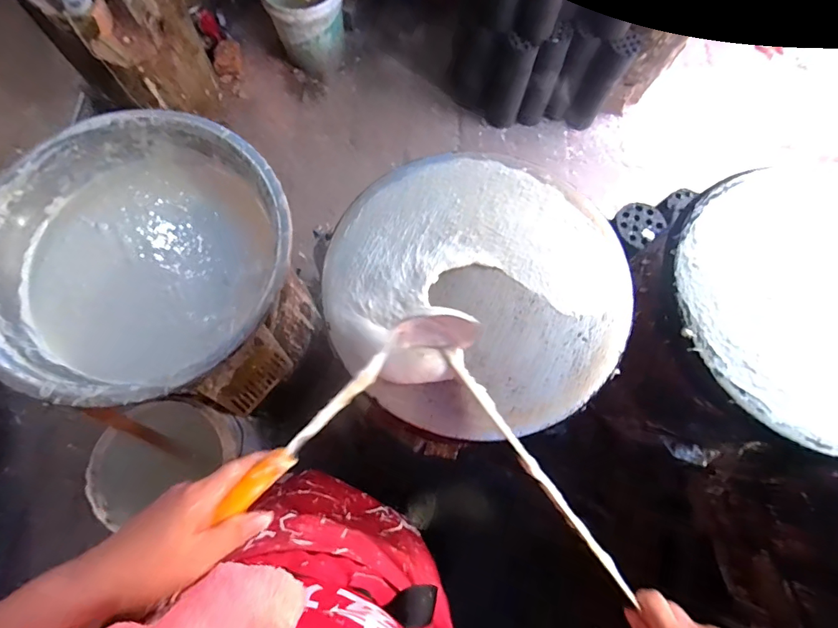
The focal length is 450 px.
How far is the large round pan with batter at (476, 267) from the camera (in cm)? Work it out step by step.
Edges: (322, 296), (633, 296)
True span ≈ 38.3 cm
Apparent span = 633 - 322 = 311 px
Distance from the camera = focal length × true span / apparent span = 450 × 38.3 / 311 = 55.4 cm
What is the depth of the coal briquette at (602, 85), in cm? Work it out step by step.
Edges: (632, 30), (568, 125)
True span ≈ 37.4 cm
Apparent span = √((632 - 568)² + (125 - 30)²) = 115 px
Distance from the camera = focal length × true span / apparent span = 450 × 37.4 / 115 = 146.3 cm
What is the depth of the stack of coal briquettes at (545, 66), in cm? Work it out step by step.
Edges: (564, 20), (526, 125)
True span ≈ 36.2 cm
Apparent span = √((564 - 526)² + (125 - 20)²) = 112 px
Distance from the camera = focal length × true span / apparent span = 450 × 36.2 / 112 = 145.4 cm
